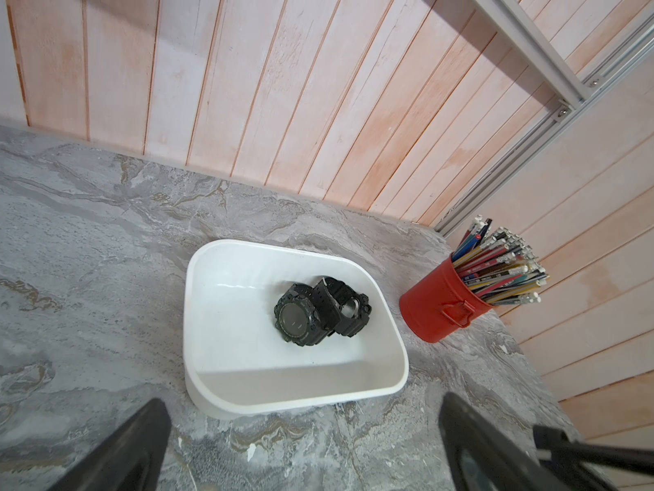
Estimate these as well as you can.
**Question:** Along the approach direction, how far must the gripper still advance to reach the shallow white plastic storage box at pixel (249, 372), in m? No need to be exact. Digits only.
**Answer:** 0.14

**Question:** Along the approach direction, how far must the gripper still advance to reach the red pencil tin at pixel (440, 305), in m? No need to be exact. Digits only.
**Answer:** 0.26

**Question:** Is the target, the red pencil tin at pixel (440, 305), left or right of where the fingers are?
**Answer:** right

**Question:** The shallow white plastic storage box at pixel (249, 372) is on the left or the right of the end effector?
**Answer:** left

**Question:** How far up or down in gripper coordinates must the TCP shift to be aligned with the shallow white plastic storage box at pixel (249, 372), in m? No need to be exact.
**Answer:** down by 0.14

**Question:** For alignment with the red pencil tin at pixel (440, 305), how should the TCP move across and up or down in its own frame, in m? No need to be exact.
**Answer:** right by 0.20, down by 0.16

